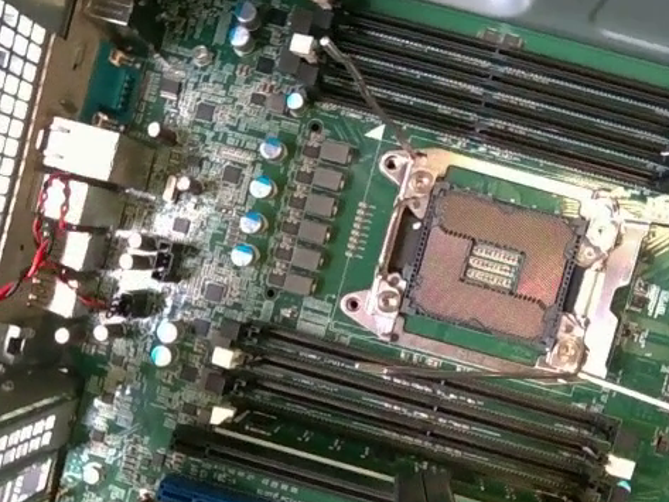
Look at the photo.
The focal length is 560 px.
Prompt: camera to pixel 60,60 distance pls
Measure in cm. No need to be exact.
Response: 20 cm

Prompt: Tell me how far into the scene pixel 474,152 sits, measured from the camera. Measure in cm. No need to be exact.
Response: 21 cm

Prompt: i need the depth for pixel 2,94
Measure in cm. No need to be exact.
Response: 18 cm

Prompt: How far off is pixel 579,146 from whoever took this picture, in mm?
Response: 207 mm

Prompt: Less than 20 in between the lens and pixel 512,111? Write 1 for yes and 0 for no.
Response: 1

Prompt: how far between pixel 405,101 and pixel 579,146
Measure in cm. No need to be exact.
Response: 7 cm

